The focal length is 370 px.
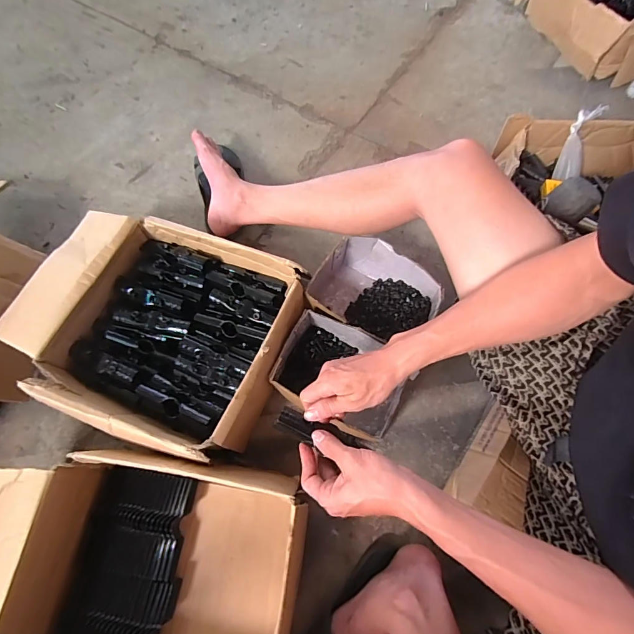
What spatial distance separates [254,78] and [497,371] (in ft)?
2.971

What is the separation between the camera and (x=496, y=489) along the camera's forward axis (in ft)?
1.585

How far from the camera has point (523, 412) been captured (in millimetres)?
442

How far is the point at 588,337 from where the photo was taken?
0.409 m

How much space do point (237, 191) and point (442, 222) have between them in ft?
1.253

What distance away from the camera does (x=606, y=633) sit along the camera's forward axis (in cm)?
26.8

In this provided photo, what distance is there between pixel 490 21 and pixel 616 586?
128.5cm

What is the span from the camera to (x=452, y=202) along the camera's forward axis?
503 millimetres

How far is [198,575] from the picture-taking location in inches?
21.92

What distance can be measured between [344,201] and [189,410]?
40.7cm

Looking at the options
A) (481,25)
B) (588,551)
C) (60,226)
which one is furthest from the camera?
(481,25)

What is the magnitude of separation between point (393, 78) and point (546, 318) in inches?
31.78

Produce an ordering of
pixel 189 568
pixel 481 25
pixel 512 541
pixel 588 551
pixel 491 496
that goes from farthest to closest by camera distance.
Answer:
pixel 481 25 → pixel 189 568 → pixel 491 496 → pixel 588 551 → pixel 512 541

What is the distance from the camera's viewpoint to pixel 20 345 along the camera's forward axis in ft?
1.832

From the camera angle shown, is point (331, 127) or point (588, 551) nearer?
point (588, 551)

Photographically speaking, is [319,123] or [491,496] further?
[319,123]

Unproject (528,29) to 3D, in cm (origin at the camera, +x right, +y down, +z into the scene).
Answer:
(58.5, -79.9, 100.4)

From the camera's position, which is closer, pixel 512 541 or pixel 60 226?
pixel 512 541

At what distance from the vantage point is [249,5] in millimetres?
1029

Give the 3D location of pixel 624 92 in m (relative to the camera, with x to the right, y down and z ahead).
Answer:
(0.759, -0.556, 0.899)

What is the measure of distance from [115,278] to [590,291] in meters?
0.676

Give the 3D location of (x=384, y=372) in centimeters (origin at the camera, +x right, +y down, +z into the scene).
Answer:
(7.9, 6.3, 43.2)

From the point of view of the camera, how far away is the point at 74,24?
1008mm
